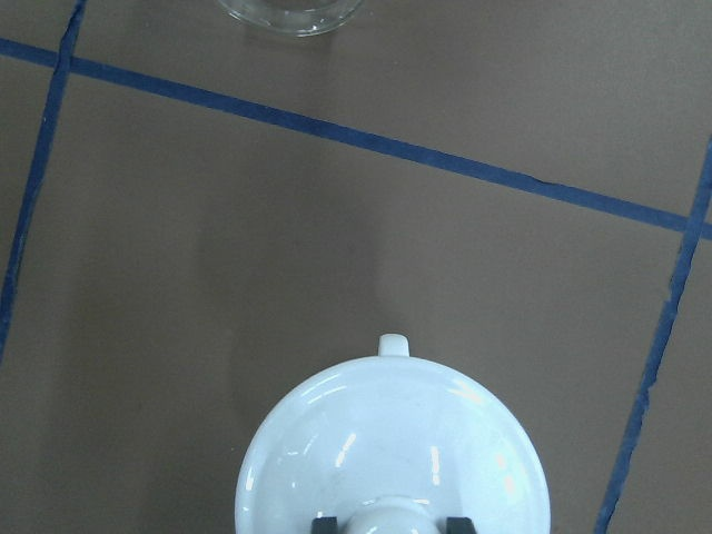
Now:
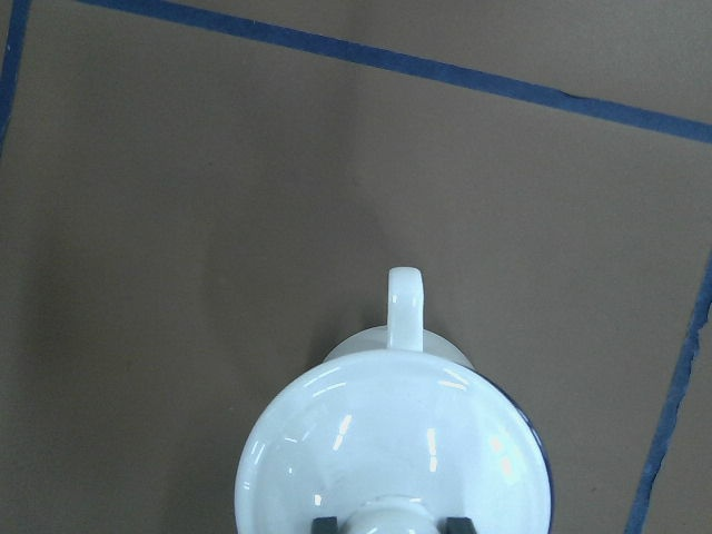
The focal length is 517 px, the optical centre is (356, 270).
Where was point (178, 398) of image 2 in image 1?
[184, 438]
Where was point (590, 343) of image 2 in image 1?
[554, 397]
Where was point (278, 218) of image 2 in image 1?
[282, 279]
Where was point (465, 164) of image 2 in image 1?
[448, 237]
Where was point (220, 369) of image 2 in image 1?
[224, 413]
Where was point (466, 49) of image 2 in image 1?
[451, 138]
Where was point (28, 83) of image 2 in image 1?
[61, 152]
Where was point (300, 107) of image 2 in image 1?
[305, 182]
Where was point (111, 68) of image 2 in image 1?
[137, 141]
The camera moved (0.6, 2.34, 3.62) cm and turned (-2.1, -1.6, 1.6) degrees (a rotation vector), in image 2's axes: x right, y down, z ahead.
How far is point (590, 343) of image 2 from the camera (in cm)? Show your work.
Same point in image 1: (554, 397)
Lens distortion: small
With the camera's turn undone = (554, 397) rotated by (2.1, 1.6, -1.6) degrees = (572, 373)
Shift in y = 373 - 343 = 30 px
Pixels from centre = 373 - 270 = 103 px
Depth = (focal length * move down - pixels from centre * move ahead) / shift = (517 * 2.34 - 103 * 3.62) / 30 = (1209.78 - 372.86) / 30 = 836.92 / 30 = 27.9 cm
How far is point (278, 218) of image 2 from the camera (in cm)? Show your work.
Same point in image 1: (282, 279)
Lens distortion: small
With the camera's turn undone = (282, 279) rotated by (2.1, 1.6, -1.6) degrees = (297, 262)
Shift in y = 262 - 218 = 44 px
Pixels from centre = 262 - 270 = -8 px
Depth = (focal length * move down - pixels from centre * move ahead) / shift = (517 * 2.34 - (-8) * 3.62) / 44 = (1209.78 - (-28.96)) / 44 = 1238.74 / 44 = 28.2 cm
